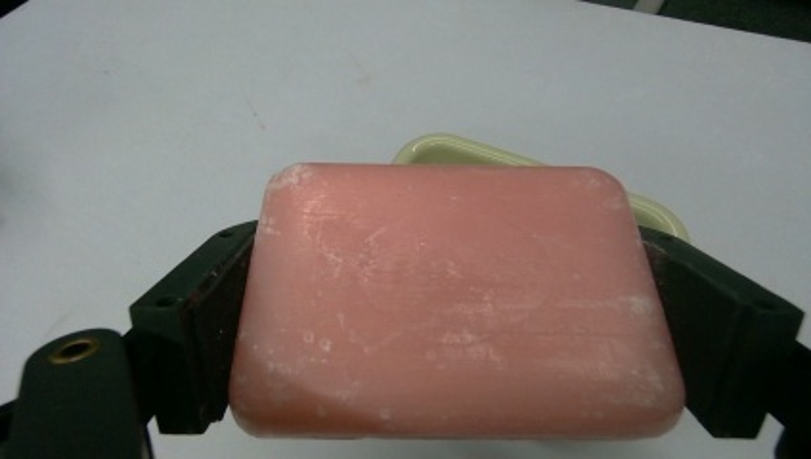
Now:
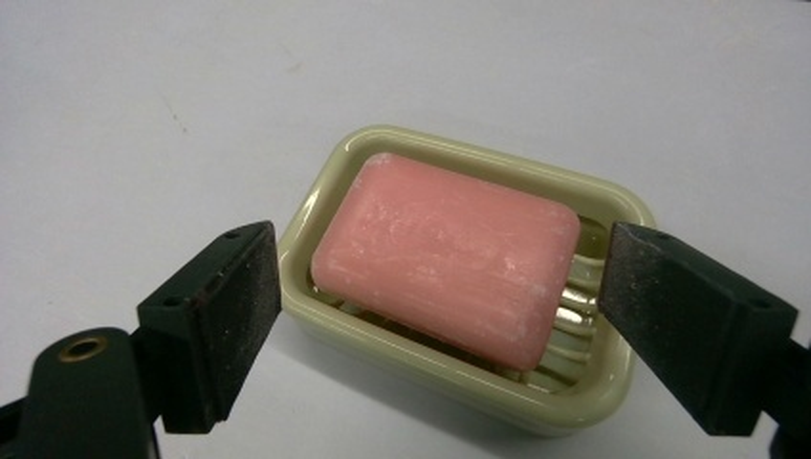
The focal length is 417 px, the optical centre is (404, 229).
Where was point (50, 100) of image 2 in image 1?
[149, 93]
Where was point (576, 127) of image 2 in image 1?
[619, 151]
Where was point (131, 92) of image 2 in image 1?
[218, 91]
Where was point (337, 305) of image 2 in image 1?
hidden
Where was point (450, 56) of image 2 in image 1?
[506, 79]
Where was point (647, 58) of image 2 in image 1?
[692, 94]
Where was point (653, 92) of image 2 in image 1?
[695, 125]
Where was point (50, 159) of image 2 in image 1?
[146, 142]
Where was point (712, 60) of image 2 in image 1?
[756, 100]
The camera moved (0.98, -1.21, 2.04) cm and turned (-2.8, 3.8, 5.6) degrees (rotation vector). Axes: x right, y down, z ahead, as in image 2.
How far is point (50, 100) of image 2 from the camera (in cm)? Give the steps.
Match in image 1: (149, 93)
Lens distortion: small
Corrected for the turn = (149, 93) rotated by (2.8, -3.8, -5.6) degrees = (91, 92)
Disparity in x = 91 − 50 = 41 px
Pixels from centre = 91 − 404 = -313 px
Depth = (focal length × move right − pixels from centre × move ahead) ÷ disparity = (417 × 0.98 − (-313) × 2.04) ÷ 41 = (408.66 − (-638.52)) ÷ 41 = 1047.18 ÷ 41 = 25.5 cm
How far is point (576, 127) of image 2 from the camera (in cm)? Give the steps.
Match in image 1: (619, 151)
Lens distortion: small
Corrected for the turn = (619, 151) rotated by (2.8, -3.8, -5.6) degrees = (578, 113)
Disparity in y = 113 − 127 = -14 px
Pixels from centre = 113 − 229 = -116 px
Depth = (focal length × move down − pixels from centre × move ahead) ÷ disparity = (417 × (-1.21) − (-116) × 2.04) ÷ (-14) = (-504.57 − (-236.64)) ÷ (-14) = -267.93 ÷ (-14) = 19.1 cm
